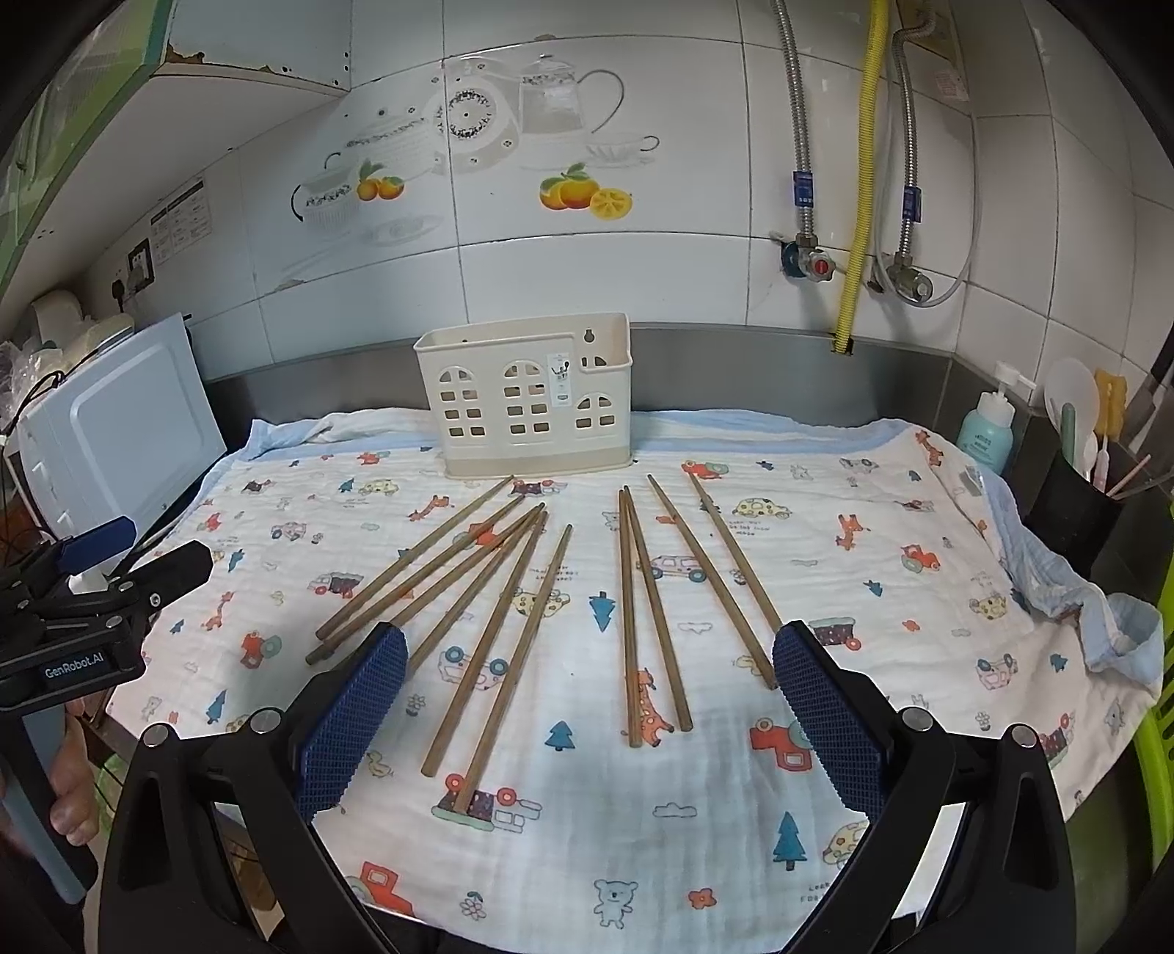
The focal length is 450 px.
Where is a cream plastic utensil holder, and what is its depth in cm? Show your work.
Pixel: (523, 395)
Edges: (430, 405), (630, 388)
Apparent size = sqrt((630 - 430)^2 + (405 - 388)^2) = 201 px
Actual size: about 18.8 cm
Distance from the camera = focal length * actual size / apparent size = 450 * 18.8 / 201 = 42.1 cm
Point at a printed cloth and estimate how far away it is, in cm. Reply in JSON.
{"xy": [706, 839], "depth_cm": 17.3}
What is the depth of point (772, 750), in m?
0.210
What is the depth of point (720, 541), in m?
0.355
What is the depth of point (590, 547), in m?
0.357
